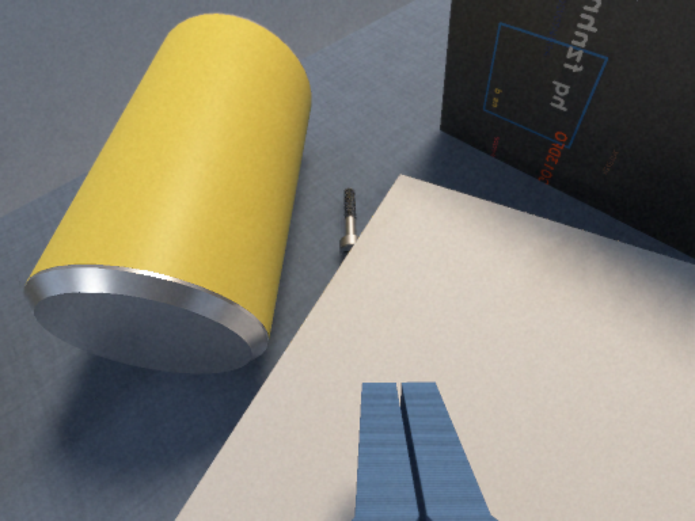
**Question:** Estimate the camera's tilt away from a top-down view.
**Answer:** 34 degrees

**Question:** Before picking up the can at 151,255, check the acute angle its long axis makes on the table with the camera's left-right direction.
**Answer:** 86 degrees

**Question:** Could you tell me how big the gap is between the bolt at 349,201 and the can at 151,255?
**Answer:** 21 mm

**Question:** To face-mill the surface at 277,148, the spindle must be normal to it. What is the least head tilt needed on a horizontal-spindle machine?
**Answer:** 22 degrees

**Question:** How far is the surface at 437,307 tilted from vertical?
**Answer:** 90 degrees

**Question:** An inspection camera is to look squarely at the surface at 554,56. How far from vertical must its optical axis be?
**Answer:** 90 degrees

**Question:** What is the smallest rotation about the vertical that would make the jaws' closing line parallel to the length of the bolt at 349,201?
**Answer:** 89 degrees

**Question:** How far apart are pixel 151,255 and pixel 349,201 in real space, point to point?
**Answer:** 94 mm

